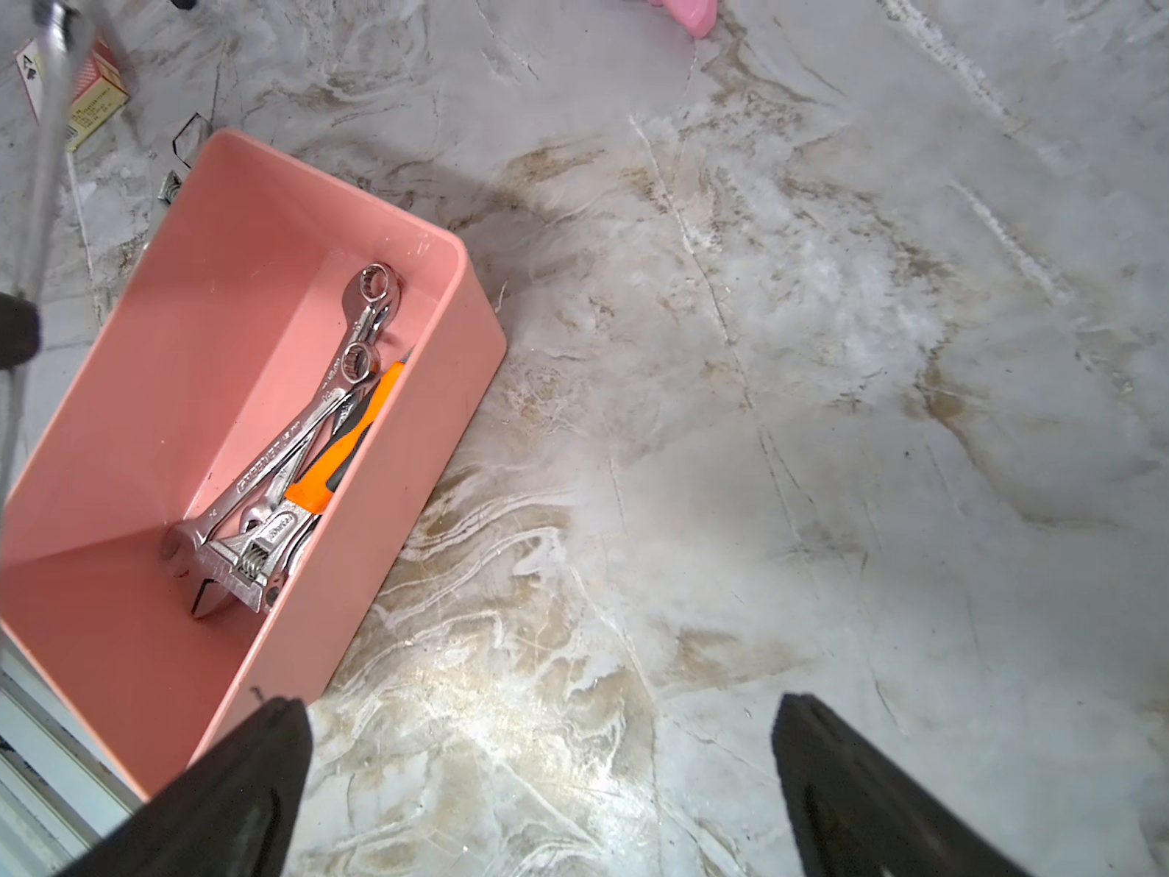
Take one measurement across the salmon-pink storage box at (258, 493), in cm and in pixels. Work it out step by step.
True size ≈ 16.7 cm
Opposite edges: (69, 391), (390, 564)
Size in the image = √((390 − 69)² + (564 − 391)²) = 365 px
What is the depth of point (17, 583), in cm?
23.2
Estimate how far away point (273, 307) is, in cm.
29.2
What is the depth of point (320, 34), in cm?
34.4
